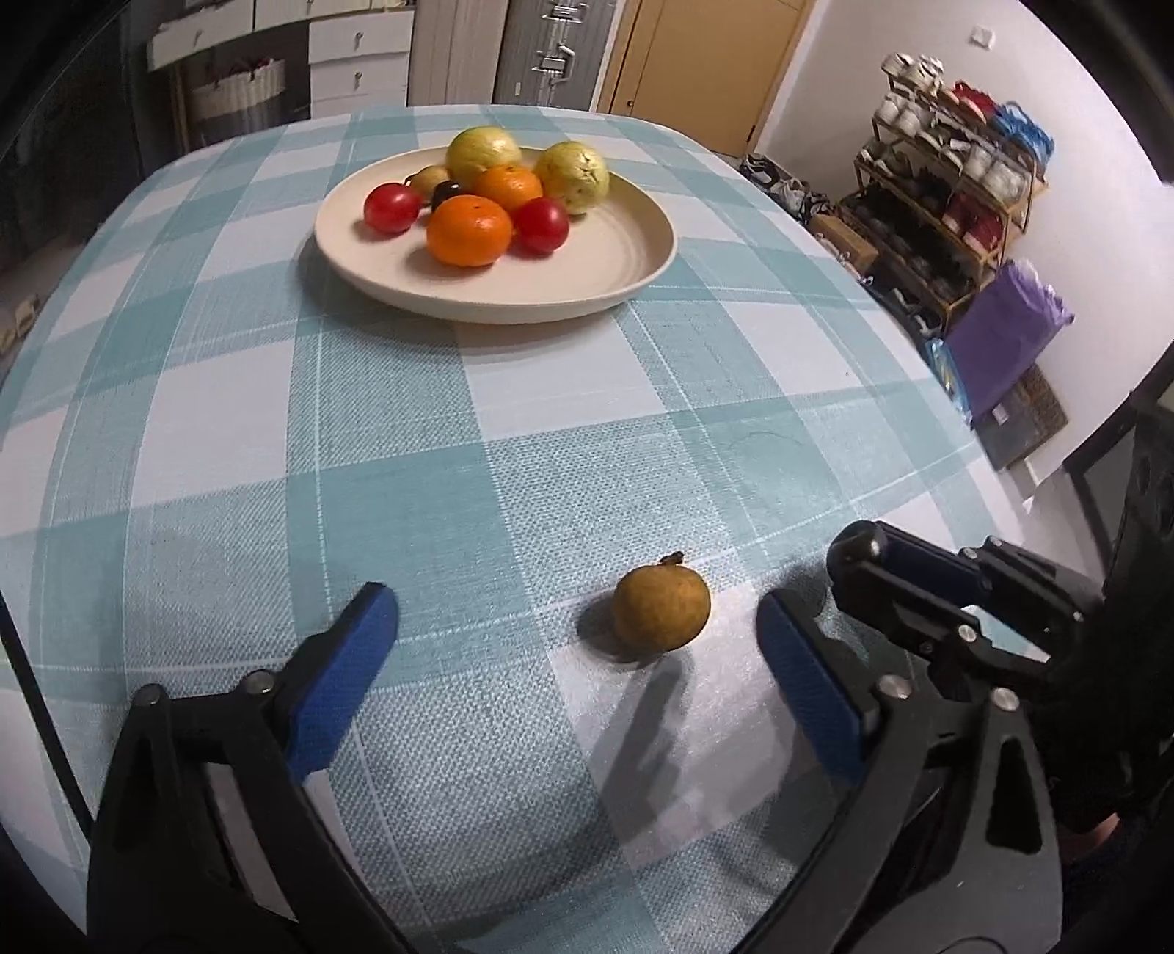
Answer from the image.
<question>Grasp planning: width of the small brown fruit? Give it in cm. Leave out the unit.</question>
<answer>2.9</answer>
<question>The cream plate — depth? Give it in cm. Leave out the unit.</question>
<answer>24.4</answer>
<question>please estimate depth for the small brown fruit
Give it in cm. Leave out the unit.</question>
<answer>11.6</answer>
